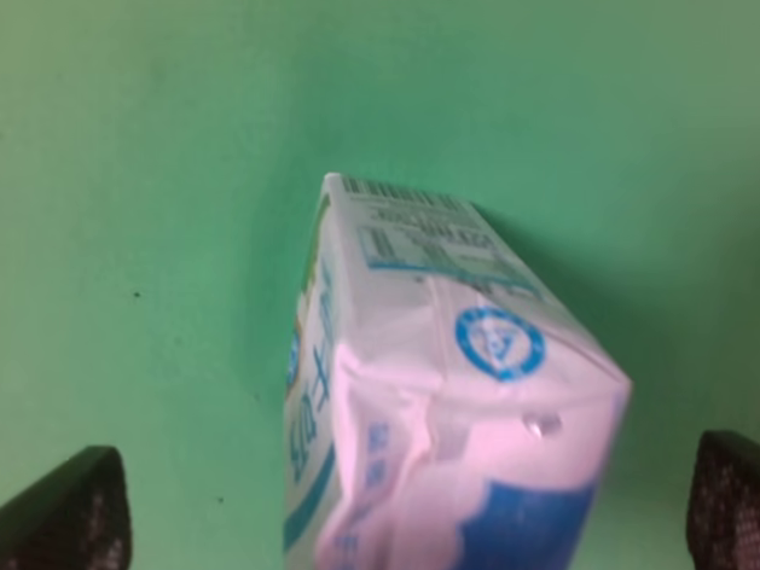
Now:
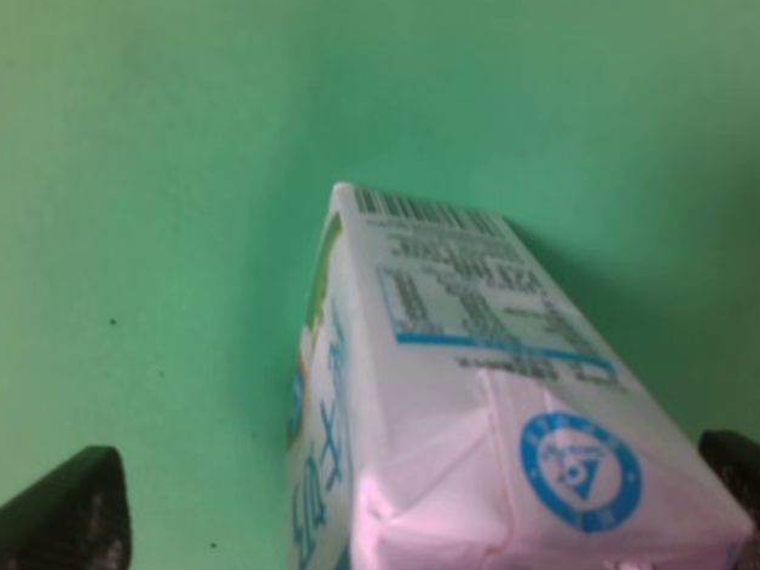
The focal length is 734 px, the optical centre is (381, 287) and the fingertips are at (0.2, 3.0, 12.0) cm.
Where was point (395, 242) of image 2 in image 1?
[374, 211]
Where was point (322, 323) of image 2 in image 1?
[314, 282]
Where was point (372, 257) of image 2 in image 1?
[354, 219]
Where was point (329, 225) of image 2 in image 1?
[320, 204]
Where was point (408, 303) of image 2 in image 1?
[380, 247]
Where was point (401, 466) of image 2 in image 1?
[366, 337]
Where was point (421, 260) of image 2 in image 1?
[394, 223]
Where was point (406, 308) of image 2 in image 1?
[378, 249]
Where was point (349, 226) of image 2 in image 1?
[337, 203]
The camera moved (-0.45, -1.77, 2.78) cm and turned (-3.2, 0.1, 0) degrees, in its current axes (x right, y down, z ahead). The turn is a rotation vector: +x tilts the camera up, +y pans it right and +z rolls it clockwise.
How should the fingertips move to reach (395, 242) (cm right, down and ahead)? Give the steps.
Match in image 1: (374, 211)
Lens distortion: small
Corrected for the turn = (374, 211) rotated by (3.2, -0.1, 0) degrees = (373, 169)
Disparity in y = 169 - 242 = -73 px
Pixels from centre = 169 - 287 = -118 px
Depth = (focal length · move down - pixels from centre · move ahead) / disparity = (734 · (-1.77) - (-118) · 2.78) / (-73) = (-1299.18 - (-328.04)) / (-73) = -971.14 / (-73) = 13.3 cm
Right of the camera = (x - centre x) · depth / focal length = (395 - 381) · 13.3 / 734 = 0.3 cm
Down from the camera = (y - centre y) · depth / focal length = (242 - 287) · 13.3 / 734 = -0.8 cm
Offset = (right, down, depth) - fingertips = (0.3, -0.8, 13.3) - (0.2, 3.0, 12.0) = (0.1, -3.8, 1.3) cm
Would closing now pinch that exact spot? no
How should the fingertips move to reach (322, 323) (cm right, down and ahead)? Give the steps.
Match in image 1: (314, 282)
Lens distortion: small
Corrected for the turn = (314, 282) rotated by (3.2, -0.1, 0) degrees = (313, 241)
Disparity in y = 241 - 323 = -82 px
Pixels from centre = 241 - 287 = -46 px
Depth = (focal length · move down - pixels from centre · move ahead) / disparity = (734 · (-1.77) - (-46) · 2.78) / (-82) = (-1299.18 - (-127.88)) / (-82) = -1171.3 / (-82) = 14.3 cm
Right of the camera = (x - centre x) · depth / focal length = (322 - 381) · 14.3 / 734 = -1.1 cm
Down from the camera = (y - centre y) · depth / focal length = (323 - 287) · 14.3 / 734 = 0.7 cm
Offset = (right, down, depth) - fingertips = (-1.1, 0.7, 14.3) - (0.2, 3.0, 12.0) = (-1.3, -2.3, 2.3) cm
Would closing now pinch that exact spot? no
